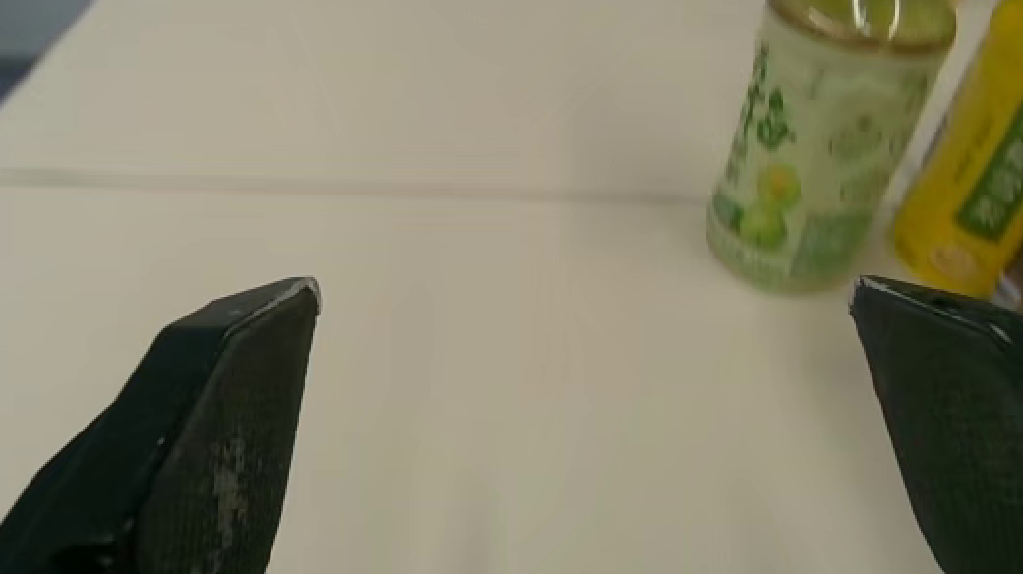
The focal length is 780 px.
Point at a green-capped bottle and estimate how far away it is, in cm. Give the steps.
Location: (856, 38)
Opposite edges: (756, 52), (923, 98)
Size in the image = sqrt((923 - 756)^2 + (98 - 52)^2) = 173 px
Actual size: about 5.6 cm
Depth = focal length * actual size / size in the image = 780 * 5.6 / 173 = 25.2 cm
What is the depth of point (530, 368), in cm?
27.5
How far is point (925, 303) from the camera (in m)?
0.087
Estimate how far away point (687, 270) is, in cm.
31.6
